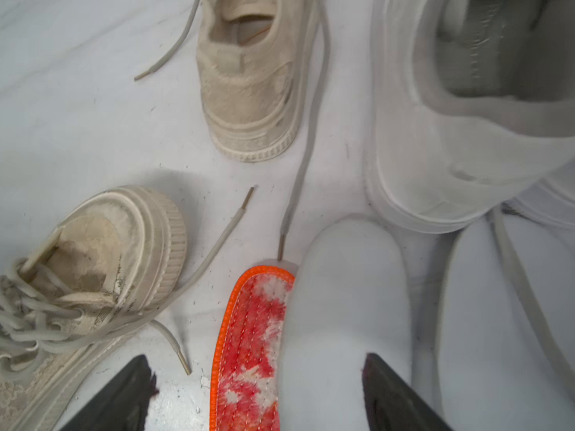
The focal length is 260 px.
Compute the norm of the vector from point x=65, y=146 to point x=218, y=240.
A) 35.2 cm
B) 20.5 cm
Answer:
B) 20.5 cm
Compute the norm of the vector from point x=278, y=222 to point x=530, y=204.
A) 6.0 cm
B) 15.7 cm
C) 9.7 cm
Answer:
B) 15.7 cm
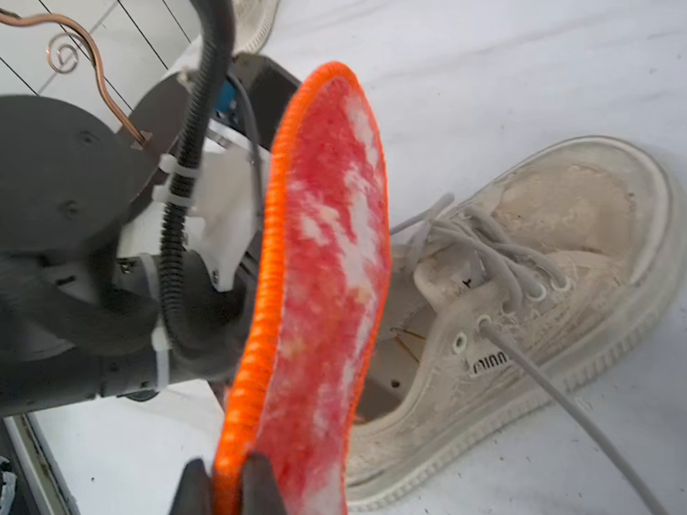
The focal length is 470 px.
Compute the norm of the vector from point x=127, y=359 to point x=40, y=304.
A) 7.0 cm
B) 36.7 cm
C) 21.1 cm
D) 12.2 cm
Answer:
A) 7.0 cm
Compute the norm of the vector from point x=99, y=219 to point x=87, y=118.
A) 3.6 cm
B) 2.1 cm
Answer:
A) 3.6 cm
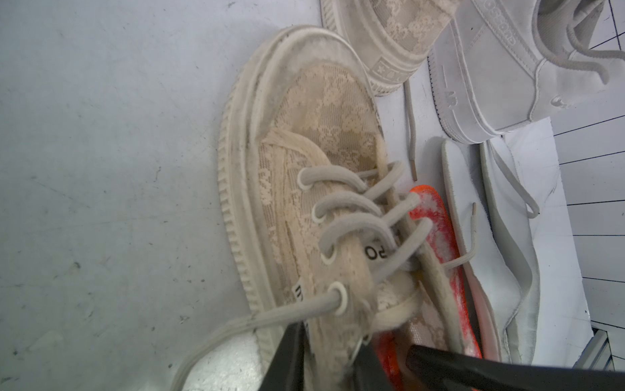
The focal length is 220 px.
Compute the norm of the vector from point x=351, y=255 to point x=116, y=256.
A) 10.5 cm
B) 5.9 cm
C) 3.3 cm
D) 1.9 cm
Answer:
A) 10.5 cm
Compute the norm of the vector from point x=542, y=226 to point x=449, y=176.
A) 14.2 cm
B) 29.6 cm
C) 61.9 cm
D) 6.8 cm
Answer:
B) 29.6 cm
